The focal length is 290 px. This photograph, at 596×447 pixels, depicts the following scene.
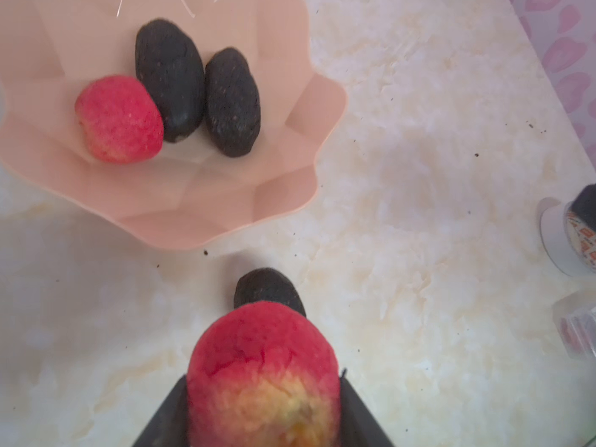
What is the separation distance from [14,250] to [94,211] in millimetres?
79

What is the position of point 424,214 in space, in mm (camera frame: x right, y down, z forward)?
(140, -8, 345)

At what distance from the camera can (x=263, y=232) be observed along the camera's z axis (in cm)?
25.6

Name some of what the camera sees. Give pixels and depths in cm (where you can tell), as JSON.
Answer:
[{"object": "peach-pink fruit bowl", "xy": [172, 214], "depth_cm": 19.3}, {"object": "small clear container", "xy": [587, 328]}, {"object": "red fruit", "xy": [119, 119], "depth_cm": 16.9}, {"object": "tape roll", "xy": [574, 236], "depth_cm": 40.8}]

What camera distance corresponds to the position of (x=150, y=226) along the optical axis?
0.17 metres

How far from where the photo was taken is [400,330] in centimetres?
28.8

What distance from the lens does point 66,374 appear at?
0.17 m

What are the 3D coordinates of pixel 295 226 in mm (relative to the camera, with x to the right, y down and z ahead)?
(-5, 3, 271)

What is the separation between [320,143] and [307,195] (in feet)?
0.19

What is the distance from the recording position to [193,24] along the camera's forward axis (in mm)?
257

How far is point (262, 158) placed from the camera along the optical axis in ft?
0.82

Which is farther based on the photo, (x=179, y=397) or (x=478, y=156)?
(x=478, y=156)

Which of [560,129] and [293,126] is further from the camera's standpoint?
[560,129]

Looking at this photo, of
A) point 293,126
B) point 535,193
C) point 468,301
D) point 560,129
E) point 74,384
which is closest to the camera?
point 74,384

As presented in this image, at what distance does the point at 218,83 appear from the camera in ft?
0.73

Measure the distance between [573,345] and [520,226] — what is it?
14.0 cm

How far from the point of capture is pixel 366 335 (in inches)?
10.68

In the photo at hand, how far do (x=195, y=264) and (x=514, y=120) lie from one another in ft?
1.67
